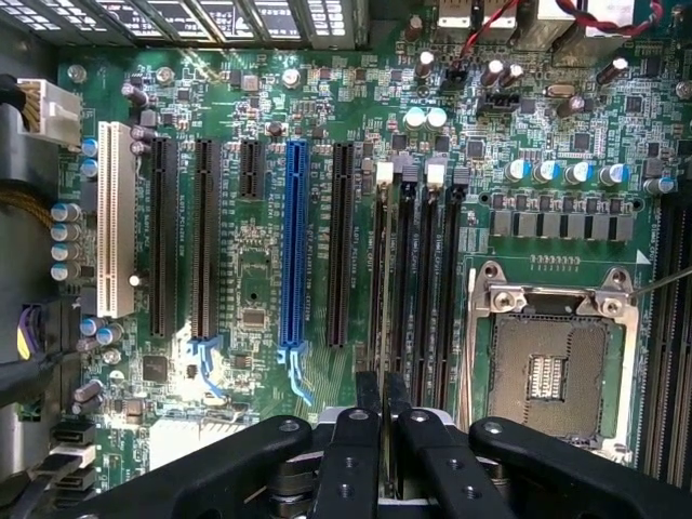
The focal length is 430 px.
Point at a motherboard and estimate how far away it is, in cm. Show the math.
Pixel: (298, 221)
Opposite edges: (62, 259), (657, 229)
Span in pixels = √((657 − 62)² + (259 − 229)²) = 596 px
True span ≈ 26.6 cm
Distance = focal length × true span / span in pixels = 430 × 26.6 / 596 = 19.2 cm
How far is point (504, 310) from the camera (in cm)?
18.5
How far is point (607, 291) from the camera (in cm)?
18.5
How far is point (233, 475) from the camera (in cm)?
8.6
